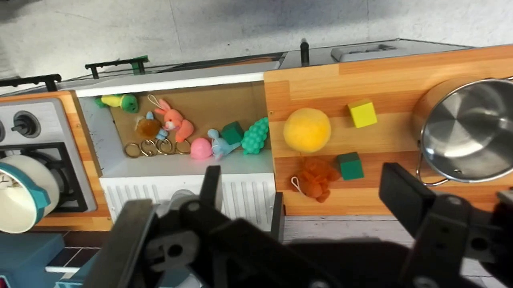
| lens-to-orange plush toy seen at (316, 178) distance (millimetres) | 434 |
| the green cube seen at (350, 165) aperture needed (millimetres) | 33 |
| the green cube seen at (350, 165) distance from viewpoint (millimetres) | 427 |
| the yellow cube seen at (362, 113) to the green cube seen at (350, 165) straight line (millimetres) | 80 |
